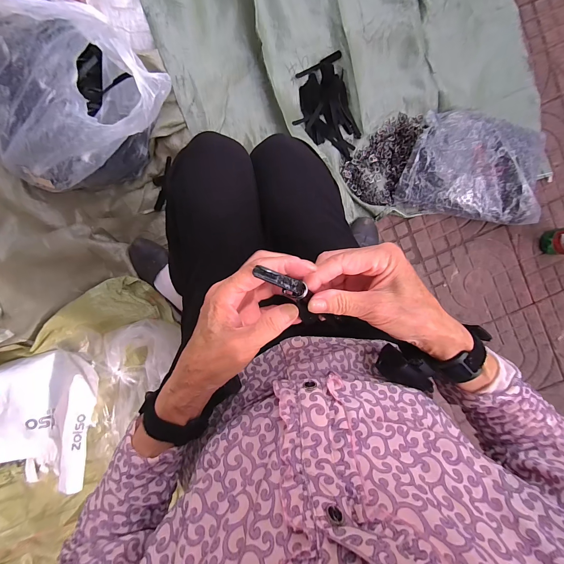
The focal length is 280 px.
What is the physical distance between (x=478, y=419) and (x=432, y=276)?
531mm

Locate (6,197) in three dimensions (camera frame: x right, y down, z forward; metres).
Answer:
(-0.653, -0.200, 0.663)

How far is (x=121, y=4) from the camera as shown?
62.4 cm

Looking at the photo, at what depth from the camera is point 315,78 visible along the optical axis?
67.4cm

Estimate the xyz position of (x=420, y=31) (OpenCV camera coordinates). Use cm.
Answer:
(32.9, -59.6, 66.7)

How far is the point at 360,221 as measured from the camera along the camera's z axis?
29.09 inches

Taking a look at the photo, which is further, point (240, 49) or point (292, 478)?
point (240, 49)

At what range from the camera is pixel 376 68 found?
27.01 inches

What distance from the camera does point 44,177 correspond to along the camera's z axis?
1.890 feet

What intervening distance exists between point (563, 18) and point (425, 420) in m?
1.037

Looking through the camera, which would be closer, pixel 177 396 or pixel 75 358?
pixel 177 396

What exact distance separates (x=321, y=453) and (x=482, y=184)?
75.5 centimetres

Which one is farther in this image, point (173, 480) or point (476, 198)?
point (476, 198)

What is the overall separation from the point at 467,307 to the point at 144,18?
3.518 ft

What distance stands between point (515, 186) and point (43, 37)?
1.028 metres

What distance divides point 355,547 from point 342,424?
0.250 feet

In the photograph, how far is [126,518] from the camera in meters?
0.254

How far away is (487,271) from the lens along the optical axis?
30.80 inches

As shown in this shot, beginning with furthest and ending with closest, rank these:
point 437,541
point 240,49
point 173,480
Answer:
point 240,49, point 173,480, point 437,541

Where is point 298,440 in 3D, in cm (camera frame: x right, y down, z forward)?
(1.3, 12.4, 21.8)

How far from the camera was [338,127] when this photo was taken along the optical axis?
704 millimetres

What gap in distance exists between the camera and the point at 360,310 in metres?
0.239

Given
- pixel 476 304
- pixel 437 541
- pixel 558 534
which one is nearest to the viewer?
pixel 437 541
